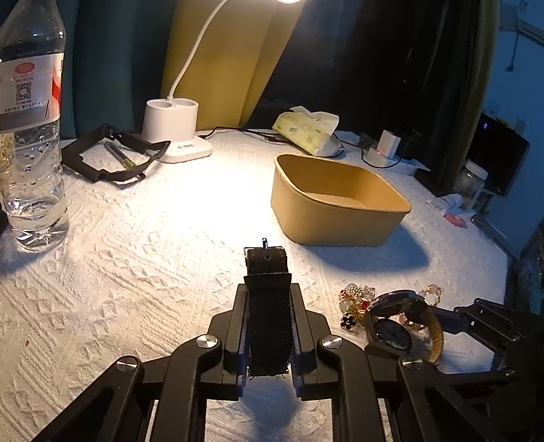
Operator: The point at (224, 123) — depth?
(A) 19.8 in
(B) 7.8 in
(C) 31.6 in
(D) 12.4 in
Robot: (A)
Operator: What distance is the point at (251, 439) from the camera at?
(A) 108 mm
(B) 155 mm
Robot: (A)
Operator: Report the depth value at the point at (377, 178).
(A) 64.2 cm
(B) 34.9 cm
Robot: (B)
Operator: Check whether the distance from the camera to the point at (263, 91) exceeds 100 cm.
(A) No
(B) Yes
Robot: (A)
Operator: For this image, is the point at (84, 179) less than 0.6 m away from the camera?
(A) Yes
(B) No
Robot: (A)
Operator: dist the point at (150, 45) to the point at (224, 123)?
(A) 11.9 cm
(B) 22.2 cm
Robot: (B)
